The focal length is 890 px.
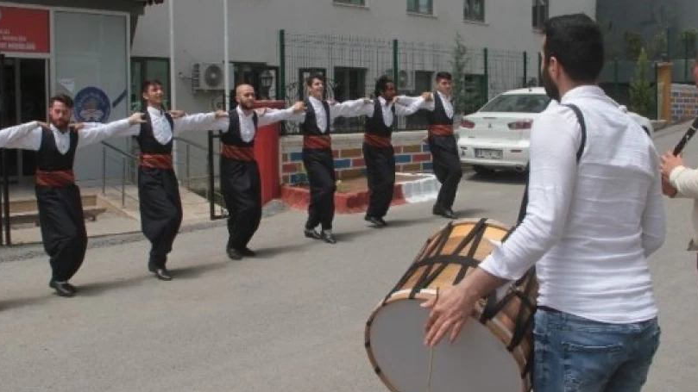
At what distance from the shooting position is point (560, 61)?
2.66m

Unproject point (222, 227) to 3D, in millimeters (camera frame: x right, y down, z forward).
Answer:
(-1601, 391, 11245)

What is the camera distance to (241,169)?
30.0ft

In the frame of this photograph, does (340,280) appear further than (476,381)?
Yes

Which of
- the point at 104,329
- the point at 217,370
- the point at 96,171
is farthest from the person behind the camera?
the point at 96,171

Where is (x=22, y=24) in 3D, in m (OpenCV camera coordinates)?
(-5.01, -2.63, 13.59)

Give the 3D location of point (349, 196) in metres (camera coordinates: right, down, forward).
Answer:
(0.00, 0.00, 12.25)

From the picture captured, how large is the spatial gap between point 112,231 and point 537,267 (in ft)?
30.1

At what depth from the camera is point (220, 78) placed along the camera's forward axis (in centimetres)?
1748

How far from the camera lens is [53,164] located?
760cm

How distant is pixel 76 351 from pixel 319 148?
15.2 ft

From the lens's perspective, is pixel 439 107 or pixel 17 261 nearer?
pixel 17 261

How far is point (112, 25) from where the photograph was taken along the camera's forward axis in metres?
14.6

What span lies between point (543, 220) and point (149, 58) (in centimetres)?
1528

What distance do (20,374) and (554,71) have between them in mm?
4156

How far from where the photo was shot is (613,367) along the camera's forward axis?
2.59m

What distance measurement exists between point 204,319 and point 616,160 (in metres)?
4.73

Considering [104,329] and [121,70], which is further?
[121,70]

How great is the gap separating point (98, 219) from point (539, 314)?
10.4m

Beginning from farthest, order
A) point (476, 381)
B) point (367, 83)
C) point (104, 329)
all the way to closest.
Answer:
point (367, 83), point (104, 329), point (476, 381)

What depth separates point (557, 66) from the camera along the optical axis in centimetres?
267

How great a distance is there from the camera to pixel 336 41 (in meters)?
20.4

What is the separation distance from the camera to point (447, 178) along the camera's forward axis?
11554 mm
